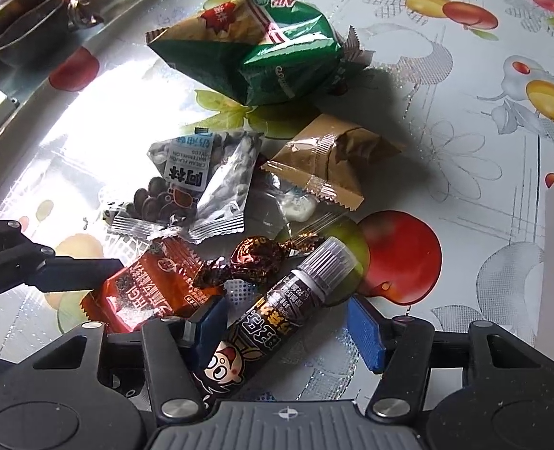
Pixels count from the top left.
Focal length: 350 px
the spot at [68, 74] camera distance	30.5 centimetres.
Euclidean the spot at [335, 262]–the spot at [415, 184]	7.7 centimetres.
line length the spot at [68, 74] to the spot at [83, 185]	15.5 centimetres.
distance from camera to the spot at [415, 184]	20.4 centimetres.
